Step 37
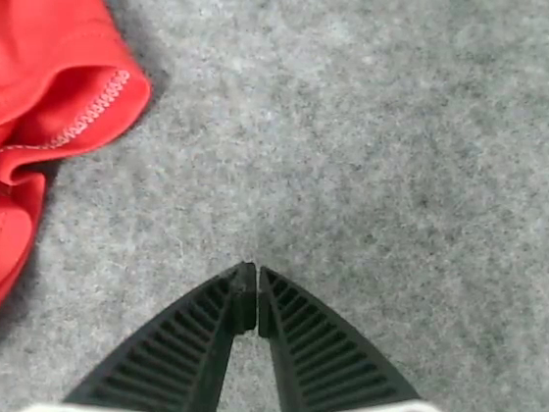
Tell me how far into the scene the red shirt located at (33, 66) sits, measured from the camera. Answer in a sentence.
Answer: From where the picture was taken, the red shirt located at (33, 66) is about 14.1 cm away.
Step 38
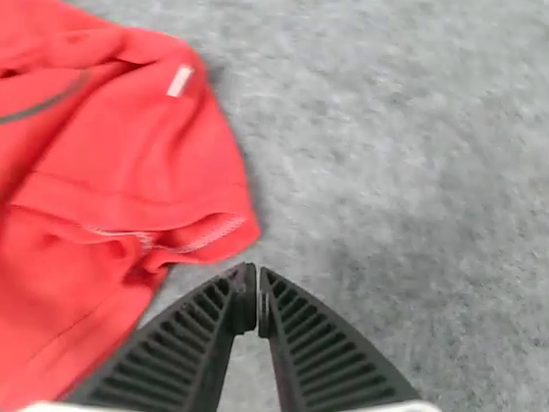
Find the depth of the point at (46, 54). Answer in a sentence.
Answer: The point at (46, 54) lies at roughly 21.3 cm from the camera.
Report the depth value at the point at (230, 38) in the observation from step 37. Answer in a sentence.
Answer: The scene depth at the point at (230, 38) in the observation from step 37 is 14.6 cm.
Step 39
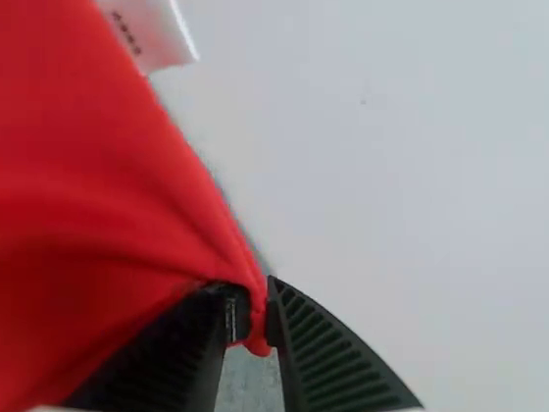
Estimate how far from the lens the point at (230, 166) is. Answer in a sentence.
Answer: The point at (230, 166) is at a depth of 31.9 cm.
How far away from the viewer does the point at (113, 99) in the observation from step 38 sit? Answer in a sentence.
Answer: The scene depth at the point at (113, 99) in the observation from step 38 is 21.0 cm.
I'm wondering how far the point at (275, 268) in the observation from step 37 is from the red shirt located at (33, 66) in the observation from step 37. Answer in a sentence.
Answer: The Euclidean distance from the red shirt located at (33, 66) in the observation from step 37 to the point at (275, 268) in the observation from step 37 measures 9.9 cm.
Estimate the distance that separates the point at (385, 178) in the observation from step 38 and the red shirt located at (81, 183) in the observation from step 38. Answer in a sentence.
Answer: Between the point at (385, 178) in the observation from step 38 and the red shirt located at (81, 183) in the observation from step 38, the distance is 14.4 cm.
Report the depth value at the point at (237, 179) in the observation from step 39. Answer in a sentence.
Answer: The distance from the camera to the point at (237, 179) in the observation from step 39 comes out to 32.3 cm.
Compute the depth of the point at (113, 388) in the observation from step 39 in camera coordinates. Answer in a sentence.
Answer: The camera is separated from the point at (113, 388) in the observation from step 39 by 8.1 cm.
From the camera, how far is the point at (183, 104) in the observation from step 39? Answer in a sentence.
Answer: From where the picture was taken, the point at (183, 104) in the observation from step 39 is about 30.3 cm away.
